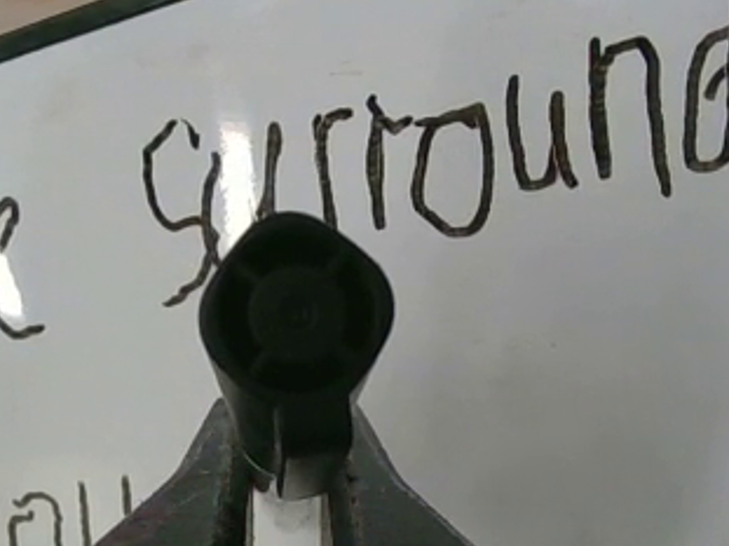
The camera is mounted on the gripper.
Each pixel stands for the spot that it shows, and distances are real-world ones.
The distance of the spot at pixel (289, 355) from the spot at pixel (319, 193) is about 0.12 m.
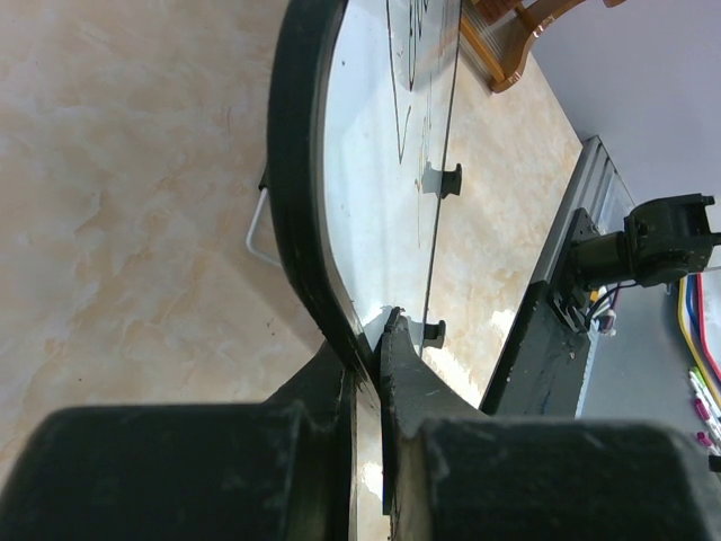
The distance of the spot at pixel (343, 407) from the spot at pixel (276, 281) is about 0.22 m.
